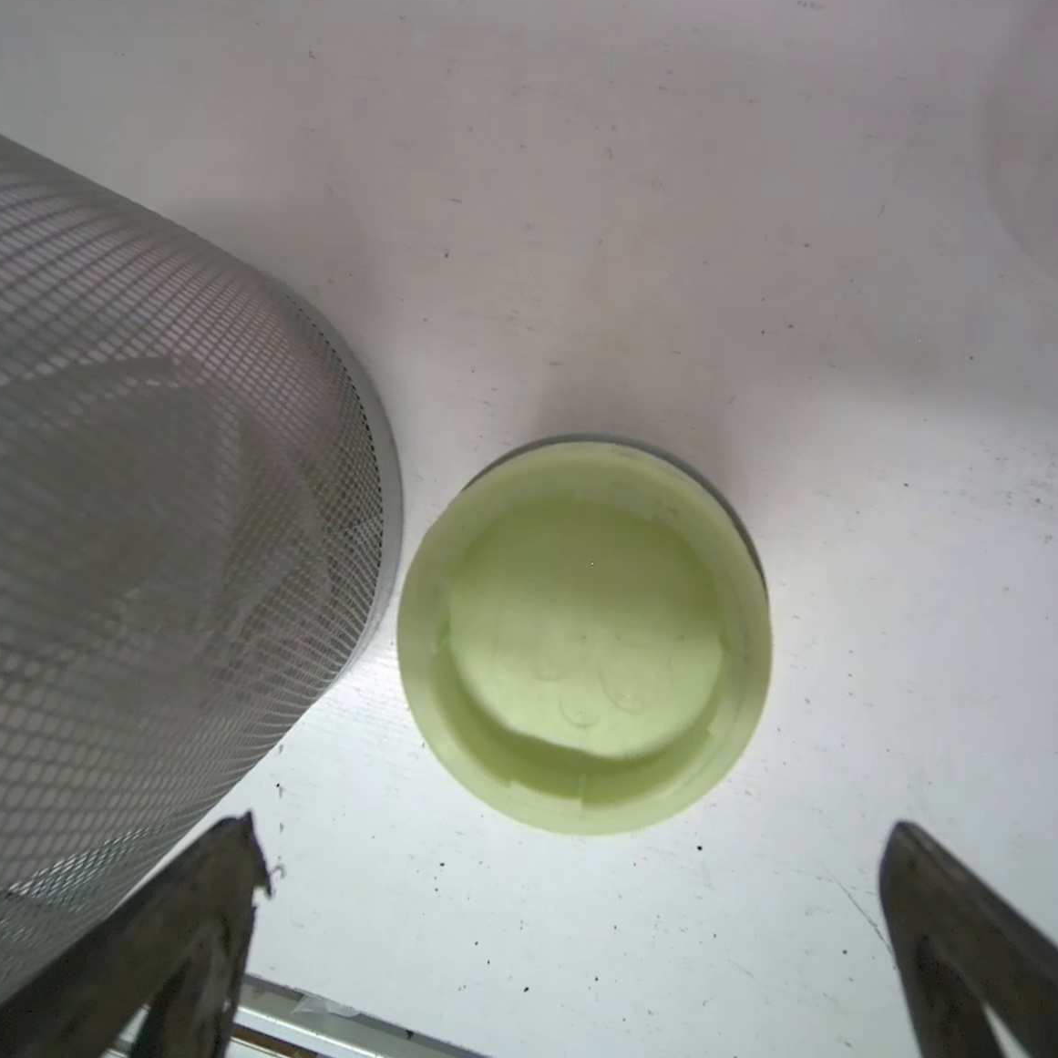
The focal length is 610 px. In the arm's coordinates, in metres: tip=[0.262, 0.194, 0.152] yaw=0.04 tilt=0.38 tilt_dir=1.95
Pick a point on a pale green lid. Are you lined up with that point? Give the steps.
Pale green lid: pixel (584, 608)
Spot straight below the gripper: (592, 724)
Error right in the image: about -0.002 m
Error up in the image: about 0.026 m
Image right, in the arm's axes = (cos(yaw), sin(yaw)) = (cos(0.04), sin(0.04)) = (0.999, 0.040)
Image up, in the arm's axes = (-sin(yaw), cos(yaw)) = (-0.040, 0.999)
Move = error right * image right + error up * image up = -0.002 * (0.999, 0.040) + 0.026 * (-0.040, 0.999) = (-0.003, 0.026) m
Target = tip + move = (0.262, 0.194) + (-0.003, 0.026) = (0.259, 0.220) m
Distance to move = sqrt((-0.003)^2 + 0.026^2) = 0.026 m
Lined up (within 0.02 m)? 0.026 >= 0.02, so no
